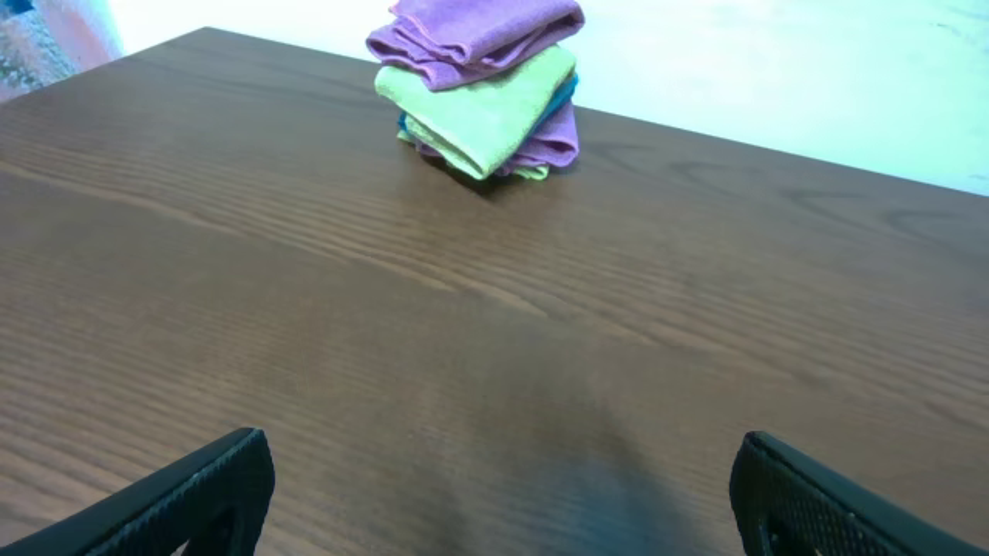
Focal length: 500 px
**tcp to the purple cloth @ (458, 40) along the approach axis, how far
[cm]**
32.9 cm.

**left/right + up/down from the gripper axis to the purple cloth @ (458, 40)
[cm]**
Left by 2.9 cm, up by 6.7 cm.

